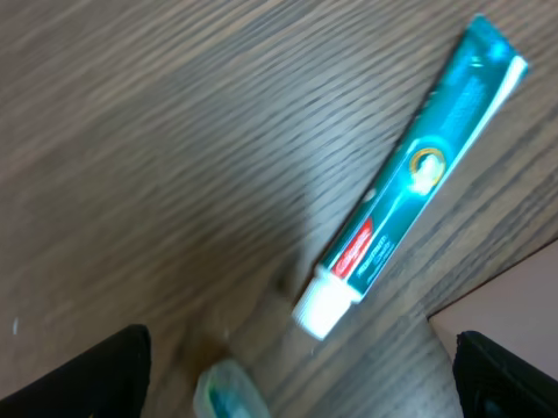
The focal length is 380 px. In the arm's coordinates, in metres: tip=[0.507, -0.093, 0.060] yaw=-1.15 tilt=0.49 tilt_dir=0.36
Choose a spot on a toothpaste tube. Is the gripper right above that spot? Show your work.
Toothpaste tube: at (486, 69)
Spot straight below the gripper: (299, 300)
Error right in the image: about 0.076 m
Error up in the image: about 0.095 m
Image right, in the arm's axes = (cos(yaw), sin(yaw)) = (cos(-1.15), sin(-1.15)) = (0.408, -0.913)
Image up, in the arm's axes = (-sin(yaw), cos(yaw)) = (0.913, 0.408)
Move = error right * image right + error up * image up = 0.076 * (0.408, -0.913) + 0.095 * (0.913, 0.408) = (0.118, -0.031) m
Target = tip + move = (0.507, -0.093) + (0.118, -0.031) = (0.625, -0.124) m
Length of the move = sqrt(0.118^2 + (-0.031)^2) = 0.122 m
Lined up (within 0.02 m)? 0.122 >= 0.02, so no
